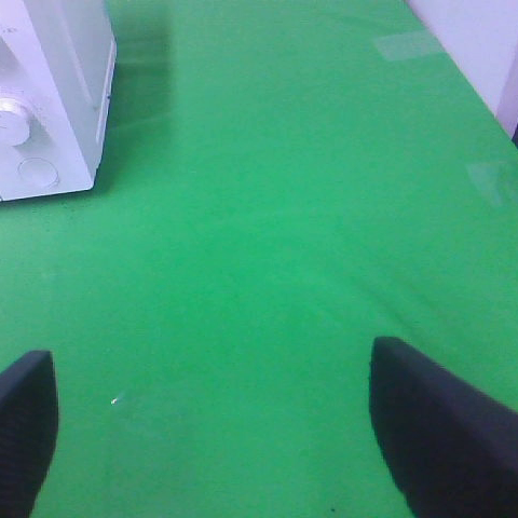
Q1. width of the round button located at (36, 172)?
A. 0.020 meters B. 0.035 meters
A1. B.

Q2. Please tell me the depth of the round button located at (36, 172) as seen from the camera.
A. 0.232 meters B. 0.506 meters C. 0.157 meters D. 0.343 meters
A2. B.

